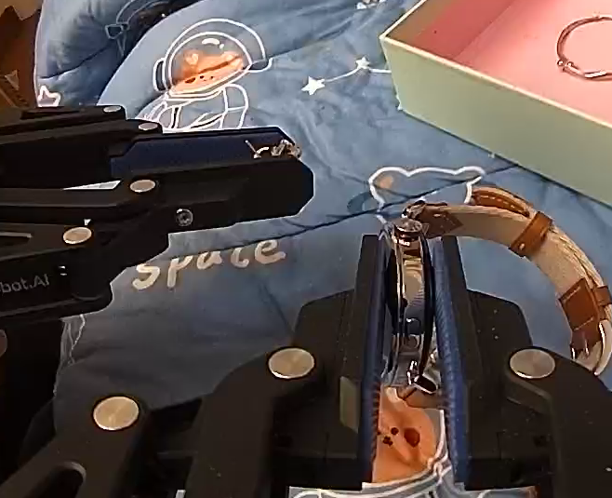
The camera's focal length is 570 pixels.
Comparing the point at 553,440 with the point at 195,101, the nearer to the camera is the point at 553,440.
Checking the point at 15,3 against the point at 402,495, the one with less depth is the point at 402,495.
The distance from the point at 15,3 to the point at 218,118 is 244 cm.
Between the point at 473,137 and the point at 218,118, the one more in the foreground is the point at 473,137.
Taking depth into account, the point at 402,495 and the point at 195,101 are 24 cm apart.
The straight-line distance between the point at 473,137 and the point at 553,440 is 21 cm.
